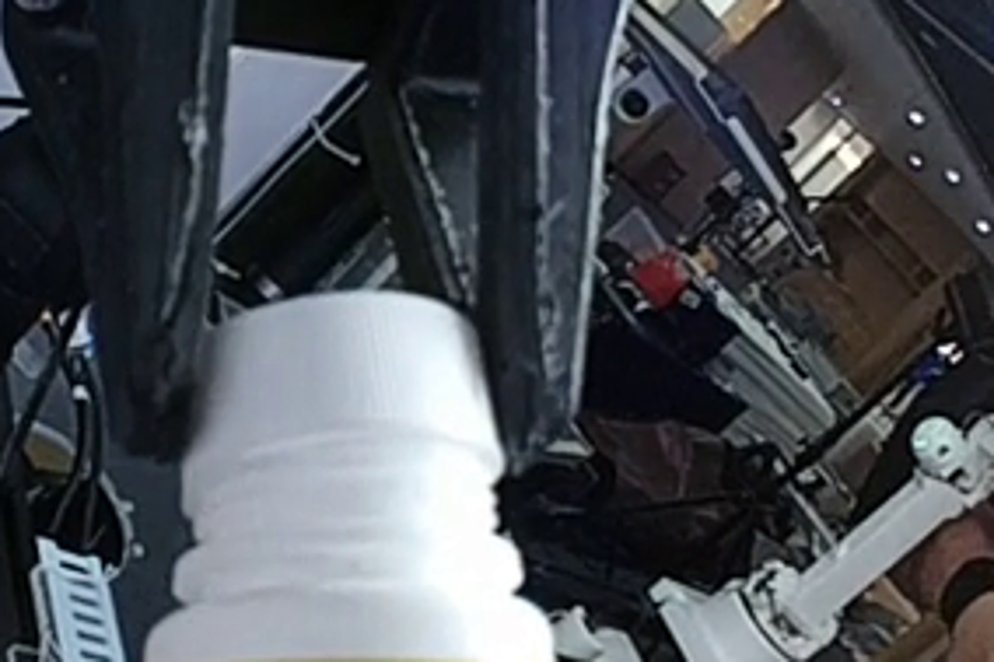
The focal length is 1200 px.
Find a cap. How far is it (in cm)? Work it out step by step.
Location: (344, 401)
Endpoints: (204, 380), (484, 380)
Size in pixels = 484 − 204 = 280 px
Actual size ≈ 2.3 cm
Depth = focal length × actual size ÷ size in pixels = 1200 × 2.3 ÷ 280 = 9.9 cm
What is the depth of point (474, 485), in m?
0.094
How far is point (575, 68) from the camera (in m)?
0.109
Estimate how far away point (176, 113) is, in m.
0.098
